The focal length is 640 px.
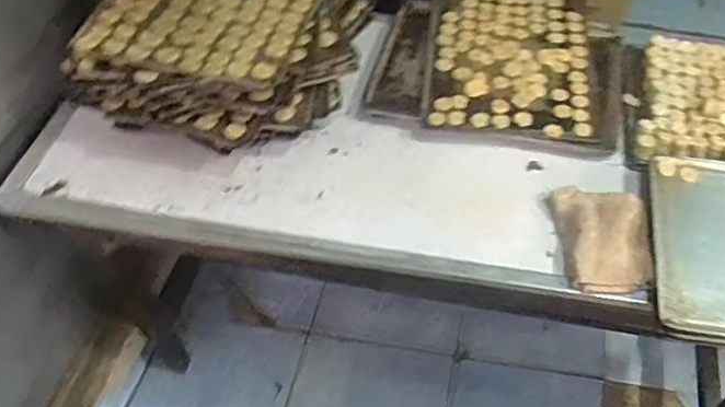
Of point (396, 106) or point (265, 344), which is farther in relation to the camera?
point (265, 344)

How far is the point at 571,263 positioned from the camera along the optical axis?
967 mm

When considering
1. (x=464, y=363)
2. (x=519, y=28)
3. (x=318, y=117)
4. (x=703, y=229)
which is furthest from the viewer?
(x=464, y=363)

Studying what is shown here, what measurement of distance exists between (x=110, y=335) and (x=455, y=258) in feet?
3.09

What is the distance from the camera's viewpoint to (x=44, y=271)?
1.49 metres

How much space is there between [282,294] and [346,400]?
1.160 ft

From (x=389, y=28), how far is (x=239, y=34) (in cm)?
38.0

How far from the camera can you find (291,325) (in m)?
1.84

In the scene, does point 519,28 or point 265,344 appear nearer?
point 519,28

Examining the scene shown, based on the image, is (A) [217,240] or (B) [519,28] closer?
(A) [217,240]

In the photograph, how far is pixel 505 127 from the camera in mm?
1152

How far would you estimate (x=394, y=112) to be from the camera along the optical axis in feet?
3.94

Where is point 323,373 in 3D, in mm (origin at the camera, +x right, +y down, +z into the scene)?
(-93, 445, 1701)

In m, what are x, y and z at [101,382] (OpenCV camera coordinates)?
(-0.597, 0.421, 1.609)

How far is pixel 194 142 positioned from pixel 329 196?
0.852ft

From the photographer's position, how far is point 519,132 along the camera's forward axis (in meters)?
1.15

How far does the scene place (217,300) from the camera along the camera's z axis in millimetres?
1830

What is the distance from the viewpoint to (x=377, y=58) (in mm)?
1250

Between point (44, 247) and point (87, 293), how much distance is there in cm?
13.7

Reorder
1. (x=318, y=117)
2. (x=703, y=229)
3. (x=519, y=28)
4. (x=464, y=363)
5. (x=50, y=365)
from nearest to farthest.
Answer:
(x=703, y=229)
(x=318, y=117)
(x=519, y=28)
(x=50, y=365)
(x=464, y=363)

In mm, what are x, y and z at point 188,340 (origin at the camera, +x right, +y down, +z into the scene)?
(-449, 368, 1797)

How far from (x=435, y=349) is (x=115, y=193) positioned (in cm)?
93.6

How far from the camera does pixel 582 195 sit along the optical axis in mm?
1047
